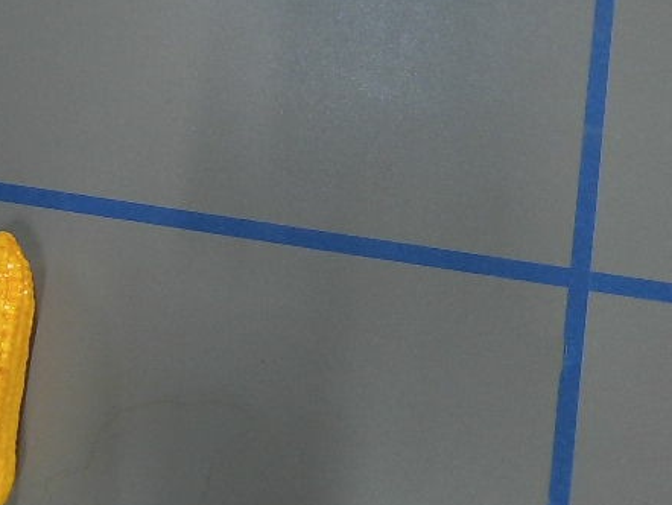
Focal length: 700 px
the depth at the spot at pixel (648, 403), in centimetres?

36.7 centimetres, roughly.

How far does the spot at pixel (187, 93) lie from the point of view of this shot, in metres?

Estimated at 0.378 metres.

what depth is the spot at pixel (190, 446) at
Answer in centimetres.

Roughly 35.7 centimetres.

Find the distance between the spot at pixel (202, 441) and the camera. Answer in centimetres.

It's 35.8 centimetres away.

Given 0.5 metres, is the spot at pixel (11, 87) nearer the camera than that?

yes

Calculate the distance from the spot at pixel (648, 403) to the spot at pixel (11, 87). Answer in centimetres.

The distance is about 37.5 centimetres.

